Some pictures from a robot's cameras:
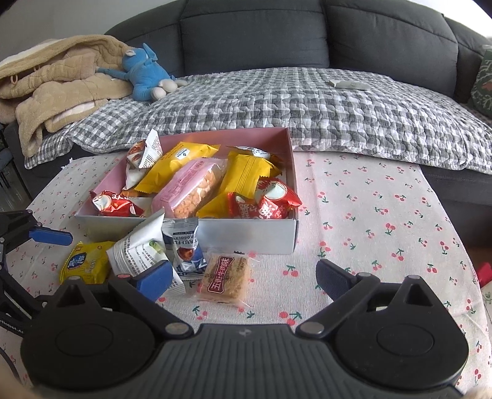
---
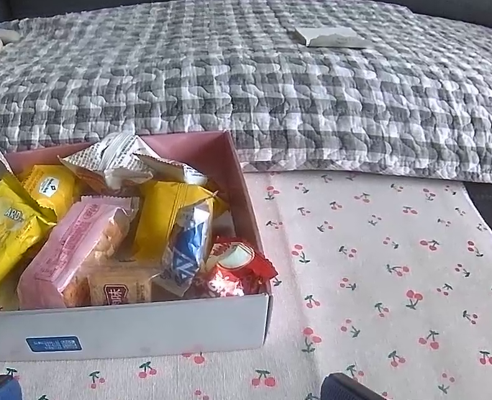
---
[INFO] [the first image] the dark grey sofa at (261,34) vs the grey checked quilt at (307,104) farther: the dark grey sofa
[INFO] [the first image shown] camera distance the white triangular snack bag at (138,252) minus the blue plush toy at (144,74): -45.4 cm
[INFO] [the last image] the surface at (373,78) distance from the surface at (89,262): 34.0 cm
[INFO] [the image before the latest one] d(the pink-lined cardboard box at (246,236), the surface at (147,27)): 110.5 cm
